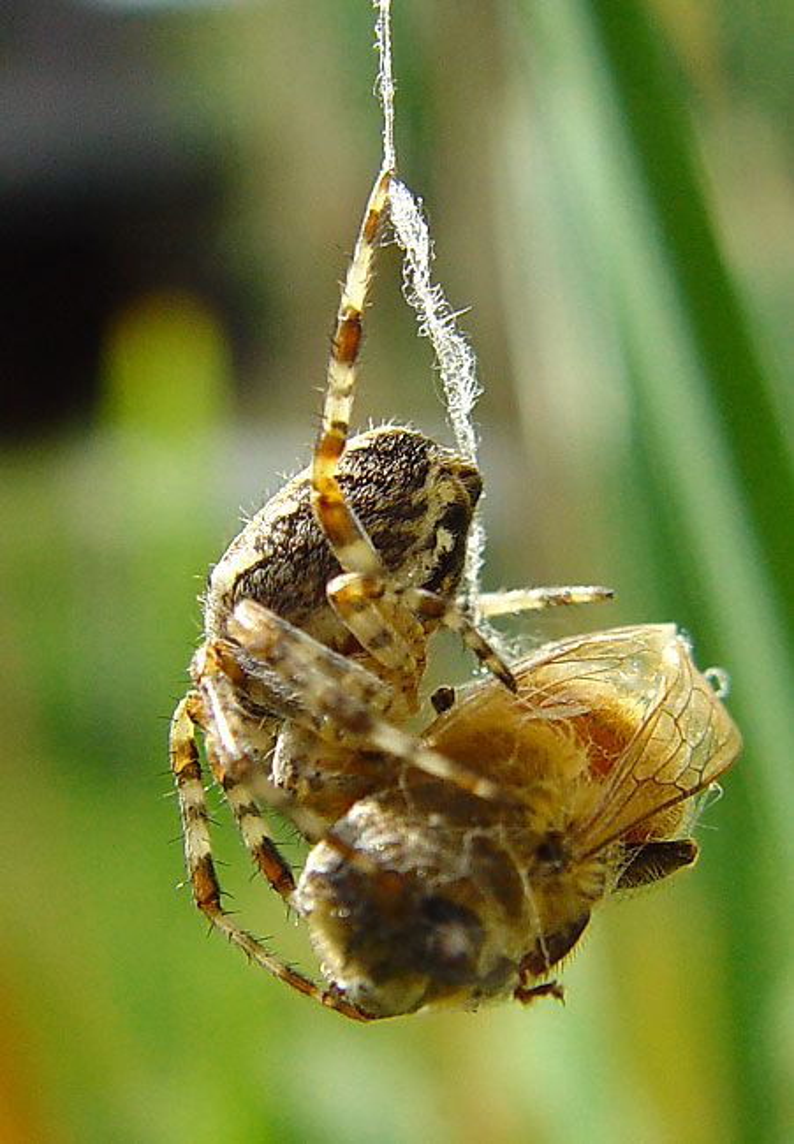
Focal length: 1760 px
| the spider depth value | 0.045 meters. |
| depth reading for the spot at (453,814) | 0.044 meters. |
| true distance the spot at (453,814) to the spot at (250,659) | 0.011 meters. |
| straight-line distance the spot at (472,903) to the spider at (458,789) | 0.003 meters. |
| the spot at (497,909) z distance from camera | 0.043 meters. |
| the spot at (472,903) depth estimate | 0.043 meters. |
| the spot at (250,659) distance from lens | 0.053 meters. |
